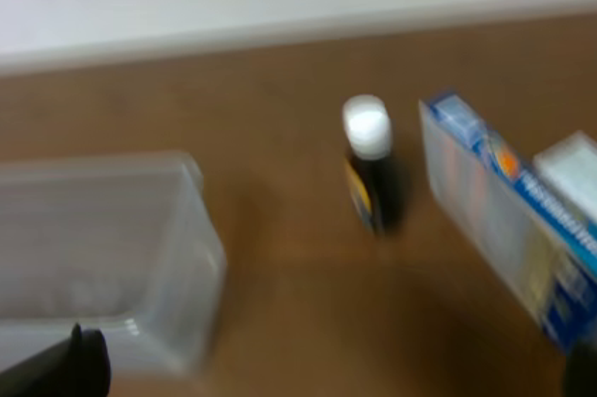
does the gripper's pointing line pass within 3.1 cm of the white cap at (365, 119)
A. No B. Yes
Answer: B
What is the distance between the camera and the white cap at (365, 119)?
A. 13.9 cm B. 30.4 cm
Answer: B
